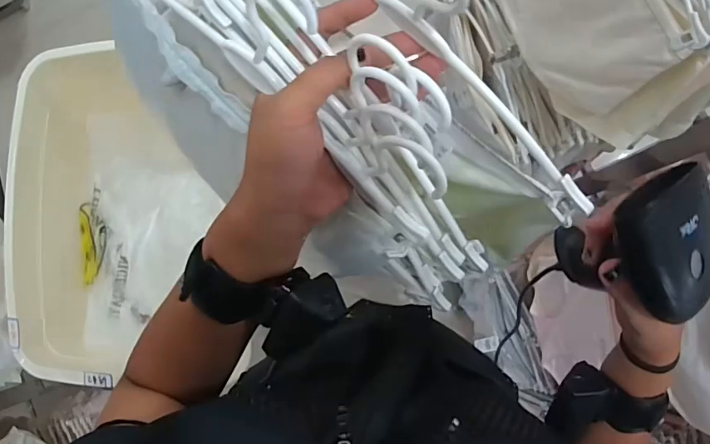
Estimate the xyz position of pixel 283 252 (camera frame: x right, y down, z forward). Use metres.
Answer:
(-0.042, 0.018, 0.297)

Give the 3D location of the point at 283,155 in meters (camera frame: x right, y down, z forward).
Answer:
(-0.037, -0.033, 0.258)

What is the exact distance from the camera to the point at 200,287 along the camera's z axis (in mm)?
300

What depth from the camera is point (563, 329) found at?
31.06 inches

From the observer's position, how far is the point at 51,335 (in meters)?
0.752

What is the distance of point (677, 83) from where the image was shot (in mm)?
353

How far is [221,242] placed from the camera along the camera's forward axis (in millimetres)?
287

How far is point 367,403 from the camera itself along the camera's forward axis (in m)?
0.273

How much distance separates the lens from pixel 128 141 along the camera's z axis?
967 mm

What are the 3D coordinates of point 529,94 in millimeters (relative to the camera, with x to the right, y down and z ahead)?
(229, -164, 628)

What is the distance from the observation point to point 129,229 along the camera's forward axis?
98.3 cm

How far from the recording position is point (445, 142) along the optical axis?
1.010ft
